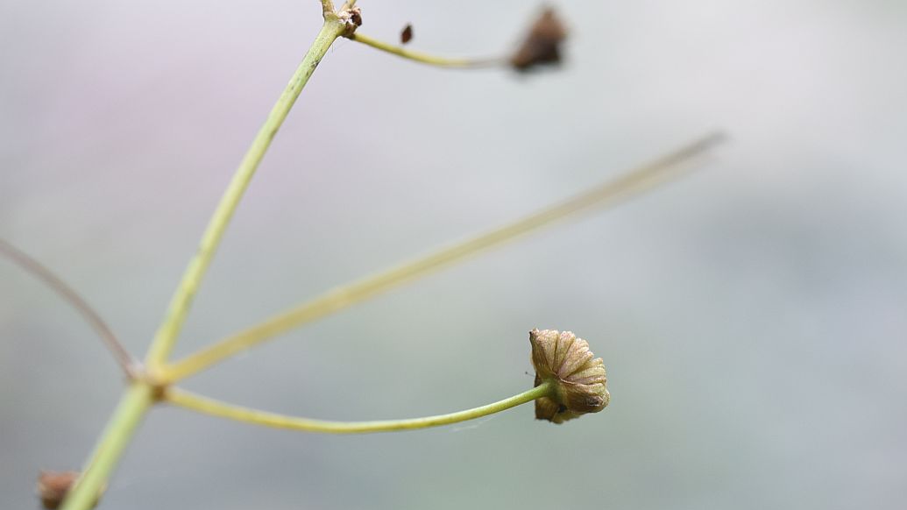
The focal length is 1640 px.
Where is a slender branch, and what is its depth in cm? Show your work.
Position in the image: (431, 262)
Edges: (158, 376), (718, 139)
Apparent span = sqrt((718 - 158)^2 + (376 - 139)^2) = 608 px
Actual span: about 3.0 cm
Distance = focal length * actual span / apparent span = 1640 * 3.0 / 608 = 8.1 cm
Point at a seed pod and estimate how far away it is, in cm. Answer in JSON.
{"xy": [566, 376], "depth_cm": 10.9}
